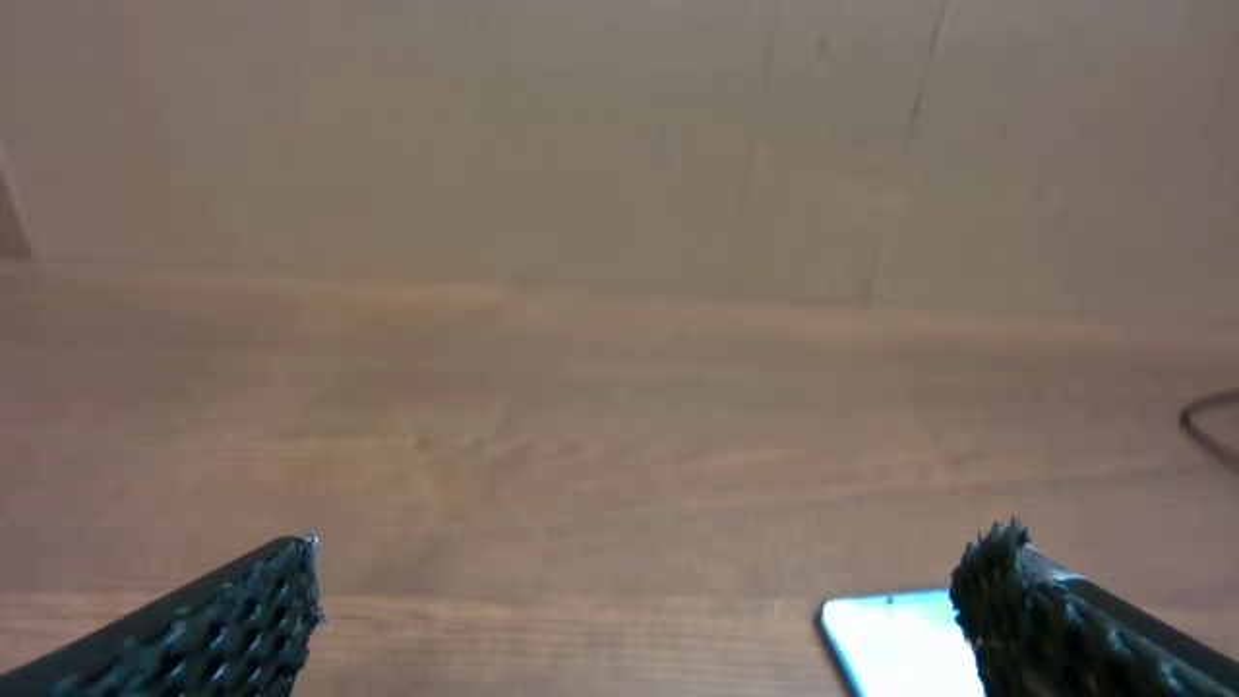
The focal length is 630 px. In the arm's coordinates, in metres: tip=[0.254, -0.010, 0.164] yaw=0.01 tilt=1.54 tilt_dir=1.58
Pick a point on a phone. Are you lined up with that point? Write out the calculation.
Phone: at (893, 632)
Spot straight below the gripper: below the picture
Error right in the picture ≈ 0.142 m
Error up in the picture ≈ 0.127 m
Picture right, in the arm's axes = (cos(yaw), sin(yaw)) = (cos(0.01), sin(0.01)) = (1.000, 0.010)
Picture up, in the arm's axes = (-sin(yaw), cos(yaw)) = (-0.010, 1.000)
Move = error right · picture right + error up · picture up = 0.142 · (1.000, 0.010) + 0.127 · (-0.010, 1.000) = (0.141, 0.128) m
Goal = tip + move = (0.254, -0.010) + (0.141, 0.128) = (0.395, 0.118) m
Length of the move = √(0.141² + 0.128²) = 0.190 m
Lined up (within 0.02 m)? 0.190 ≥ 0.02, so no
